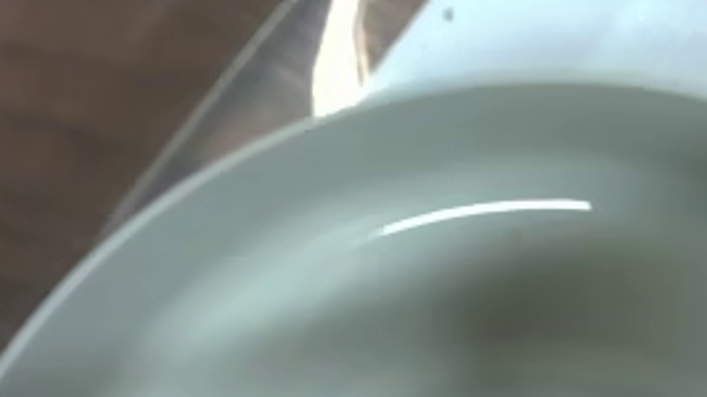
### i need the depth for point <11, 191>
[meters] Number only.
0.181

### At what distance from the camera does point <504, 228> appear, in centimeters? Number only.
14.6

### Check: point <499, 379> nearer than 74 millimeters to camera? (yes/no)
No.

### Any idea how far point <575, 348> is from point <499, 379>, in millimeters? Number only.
14

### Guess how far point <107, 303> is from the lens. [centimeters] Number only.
14.5

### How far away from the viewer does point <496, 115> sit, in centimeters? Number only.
13.8

